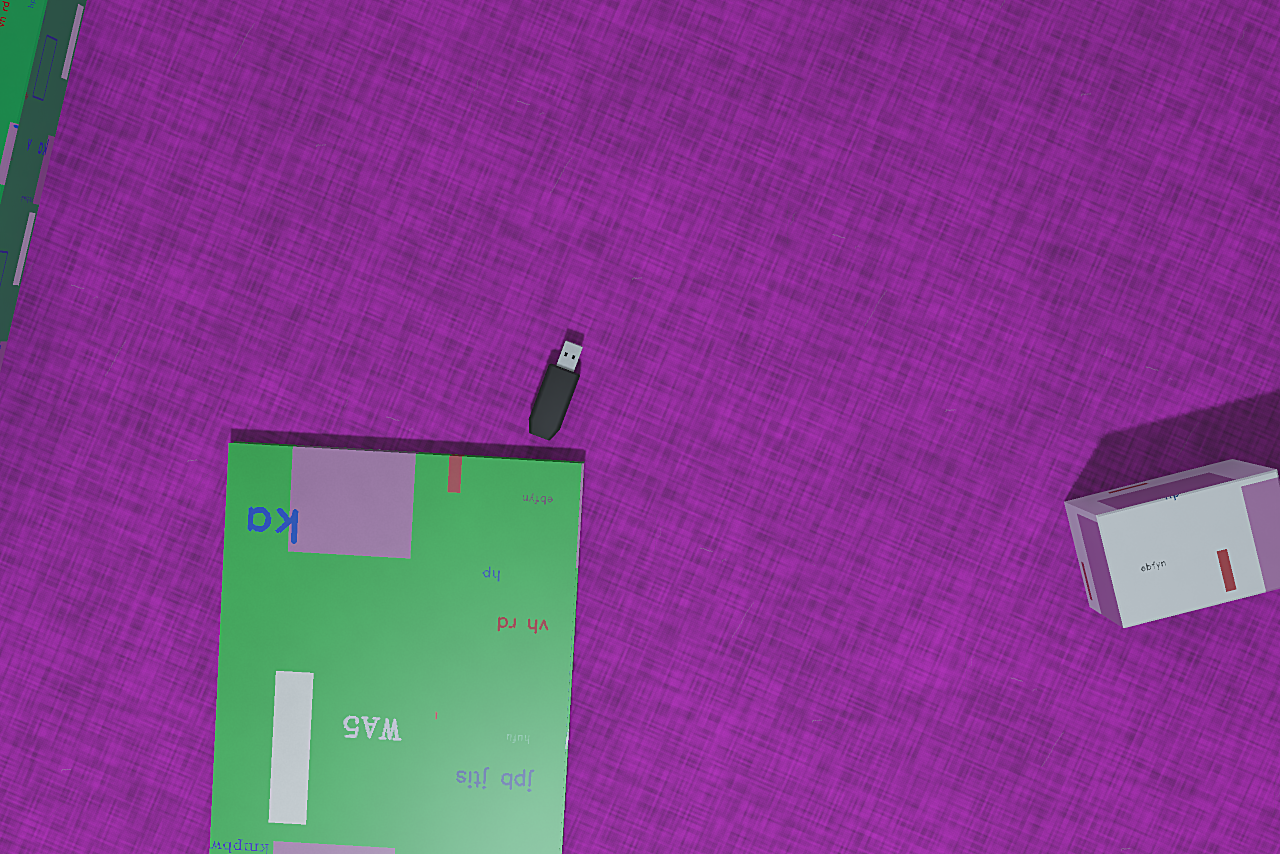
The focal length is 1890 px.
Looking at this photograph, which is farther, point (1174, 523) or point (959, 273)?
point (959, 273)

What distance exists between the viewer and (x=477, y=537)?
0.833 meters

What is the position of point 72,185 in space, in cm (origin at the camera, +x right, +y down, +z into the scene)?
(-25.1, -10.7, 83.6)

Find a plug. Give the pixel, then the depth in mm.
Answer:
(555, 393), 828 mm

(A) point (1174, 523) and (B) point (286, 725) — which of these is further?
(B) point (286, 725)

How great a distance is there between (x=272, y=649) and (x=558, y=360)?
0.590 ft

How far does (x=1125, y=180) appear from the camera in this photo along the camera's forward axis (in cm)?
83.6

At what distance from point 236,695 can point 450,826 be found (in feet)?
0.365

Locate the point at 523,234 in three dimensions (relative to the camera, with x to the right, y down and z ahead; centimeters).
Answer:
(-5.2, -8.5, 83.7)

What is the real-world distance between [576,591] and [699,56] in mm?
242

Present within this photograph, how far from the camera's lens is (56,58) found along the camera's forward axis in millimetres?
810

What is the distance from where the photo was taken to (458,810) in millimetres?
840

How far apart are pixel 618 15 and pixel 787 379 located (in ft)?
0.580

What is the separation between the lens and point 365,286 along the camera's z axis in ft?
2.751

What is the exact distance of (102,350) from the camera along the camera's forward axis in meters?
0.840

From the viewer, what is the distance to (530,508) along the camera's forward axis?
83.3 cm

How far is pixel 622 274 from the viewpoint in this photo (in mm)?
838

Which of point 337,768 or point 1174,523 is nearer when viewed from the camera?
point 1174,523
